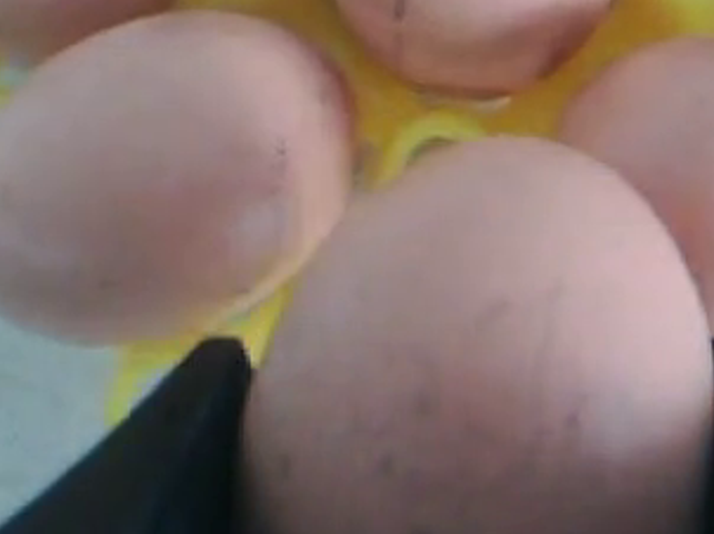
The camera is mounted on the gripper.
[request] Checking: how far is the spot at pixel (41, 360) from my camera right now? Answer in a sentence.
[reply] In camera coordinates, the spot at pixel (41, 360) has a depth of 0.214 meters.
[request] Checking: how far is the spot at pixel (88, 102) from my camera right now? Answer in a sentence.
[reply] In camera coordinates, the spot at pixel (88, 102) has a depth of 0.152 meters.
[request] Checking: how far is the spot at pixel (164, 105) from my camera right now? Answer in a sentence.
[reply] In camera coordinates, the spot at pixel (164, 105) has a depth of 0.151 meters.
